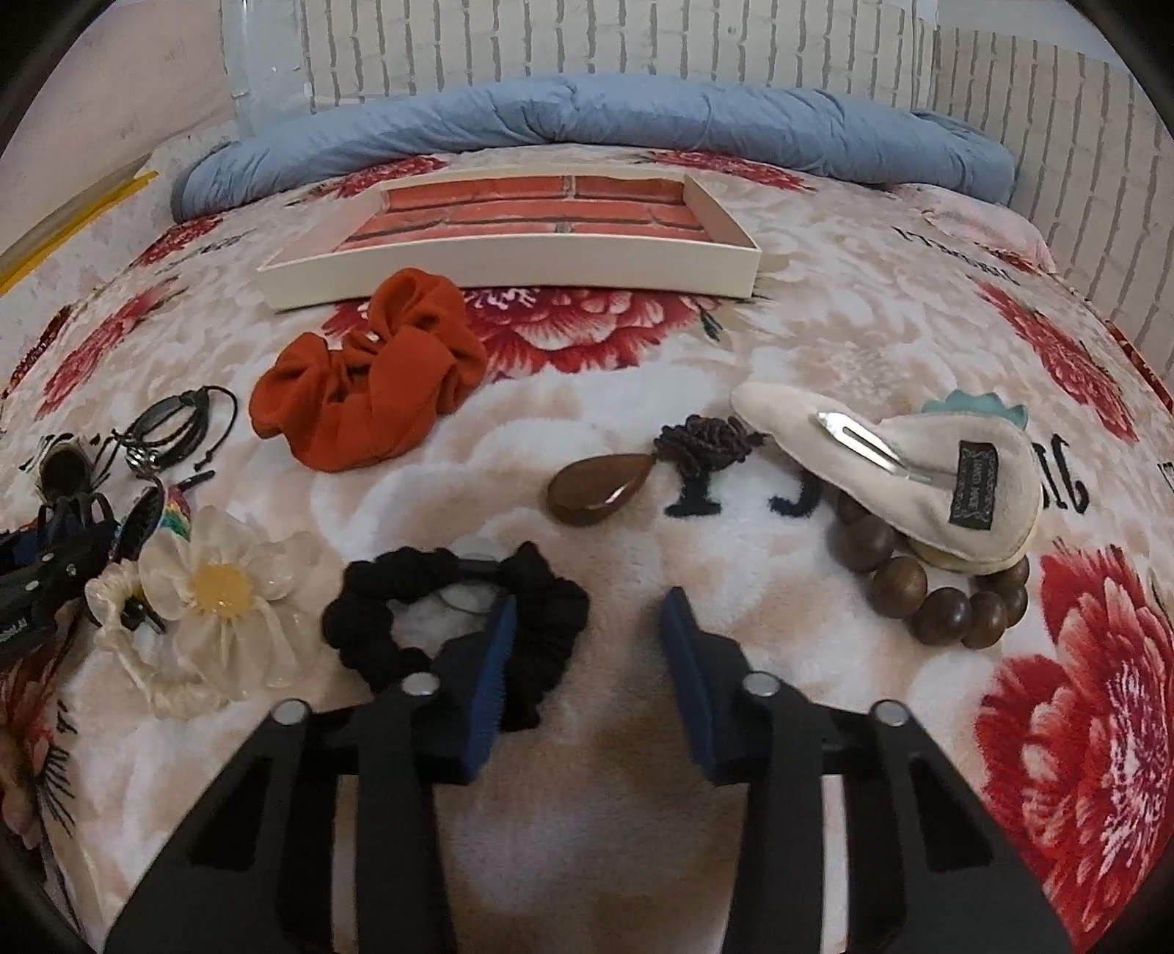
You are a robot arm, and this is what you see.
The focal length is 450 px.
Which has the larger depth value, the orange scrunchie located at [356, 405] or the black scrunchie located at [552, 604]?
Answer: I think the orange scrunchie.
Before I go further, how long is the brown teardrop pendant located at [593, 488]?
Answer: 3.3 centimetres, roughly.
